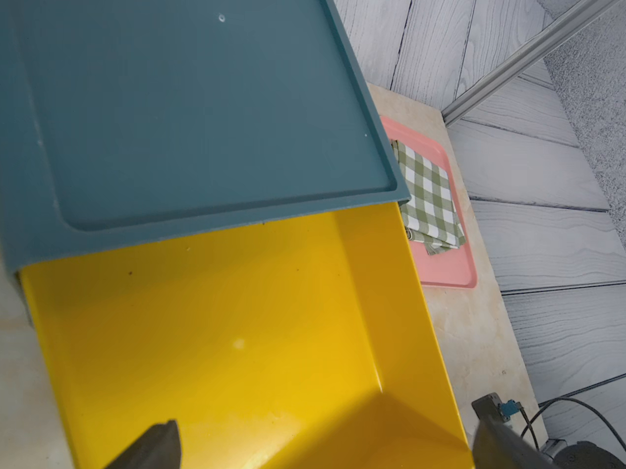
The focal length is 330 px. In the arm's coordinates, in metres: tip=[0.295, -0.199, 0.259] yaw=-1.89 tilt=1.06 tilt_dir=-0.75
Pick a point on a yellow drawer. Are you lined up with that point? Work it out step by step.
Yellow drawer: at (244, 343)
Spot straight below the gripper: (200, 422)
Error right in the picture ≈ 0.018 m
Error up in the picture ≈ 0.039 m
Picture right, in the arm's axes = (cos(yaw), sin(yaw)) = (cos(-1.89), sin(-1.89)) = (-0.314, -0.949)
Picture up, in the arm's axes = (-sin(yaw), cos(yaw)) = (0.949, -0.314)
Move = error right × picture right + error up × picture up = 0.018 × (-0.314, -0.949) + 0.039 × (0.949, -0.314) = (0.031, -0.029) m
Target = tip + move = (0.295, -0.199) + (0.031, -0.029) = (0.326, -0.228) m
Length of the move = √(0.031² + (-0.029)²) = 0.042 m
Lined up (within 0.02 m)? 0.042 ≥ 0.02, so no
